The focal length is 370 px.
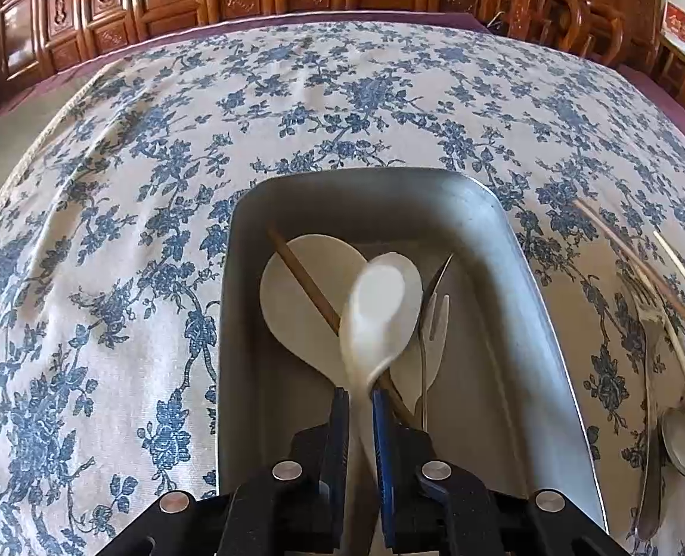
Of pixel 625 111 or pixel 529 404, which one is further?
pixel 625 111

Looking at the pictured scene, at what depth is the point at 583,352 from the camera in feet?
0.567

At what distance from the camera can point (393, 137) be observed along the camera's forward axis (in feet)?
0.925

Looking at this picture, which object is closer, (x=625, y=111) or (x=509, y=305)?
(x=509, y=305)

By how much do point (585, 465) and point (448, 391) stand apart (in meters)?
0.076

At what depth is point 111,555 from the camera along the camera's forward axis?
4.4 centimetres

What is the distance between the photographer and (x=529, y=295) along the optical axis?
5.37 inches

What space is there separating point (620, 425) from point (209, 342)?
8.98 inches

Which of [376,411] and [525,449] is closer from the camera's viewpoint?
[376,411]

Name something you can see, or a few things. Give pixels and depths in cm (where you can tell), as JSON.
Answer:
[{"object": "grey bin", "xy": [530, 286], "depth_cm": 13.5}, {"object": "white fork", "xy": [437, 320], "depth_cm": 16.5}, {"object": "brown chopstick", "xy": [303, 279], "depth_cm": 16.4}, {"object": "blue floral cloth", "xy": [303, 82], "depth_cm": 34.7}, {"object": "metal spoon", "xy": [682, 440]}, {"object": "white spoon", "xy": [381, 308], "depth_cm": 14.0}]

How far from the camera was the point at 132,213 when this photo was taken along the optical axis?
9.35 inches

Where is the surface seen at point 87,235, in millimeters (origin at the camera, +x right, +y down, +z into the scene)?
(-193, -36, 228)

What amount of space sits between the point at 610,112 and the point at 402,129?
0.342m

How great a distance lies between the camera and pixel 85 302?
19.2 centimetres

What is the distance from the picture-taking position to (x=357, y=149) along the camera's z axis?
27.2 centimetres

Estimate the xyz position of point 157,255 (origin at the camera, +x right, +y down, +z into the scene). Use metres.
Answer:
(-0.118, -0.016, 0.212)

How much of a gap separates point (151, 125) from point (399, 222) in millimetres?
284

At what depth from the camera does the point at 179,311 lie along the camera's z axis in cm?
18.8
